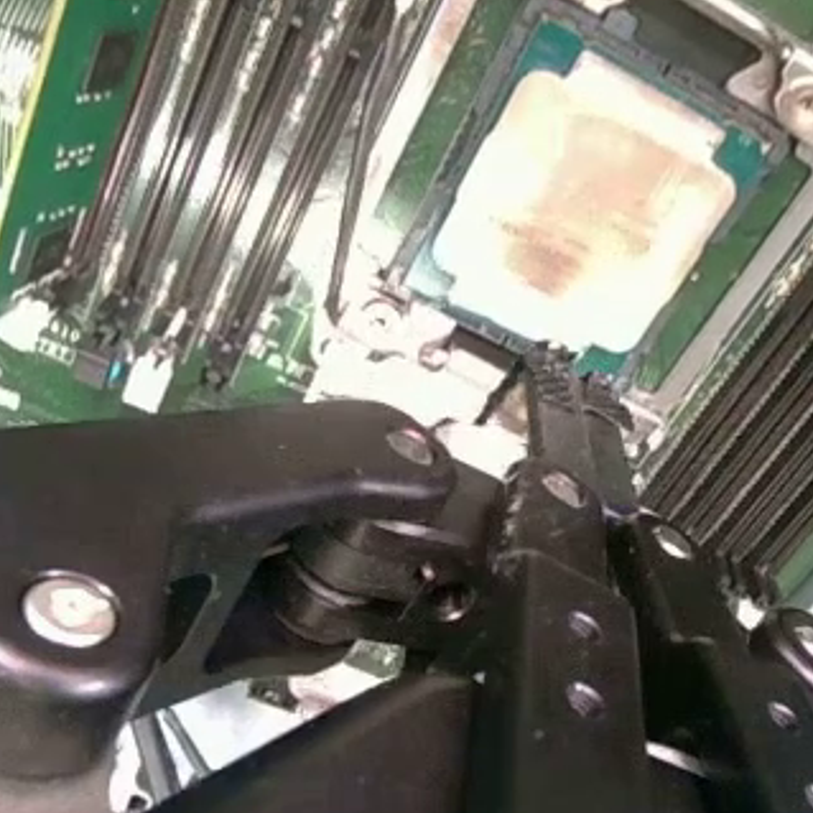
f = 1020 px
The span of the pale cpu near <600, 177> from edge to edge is 4.3 centimeters.
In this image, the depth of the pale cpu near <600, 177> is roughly 17.3 centimeters.
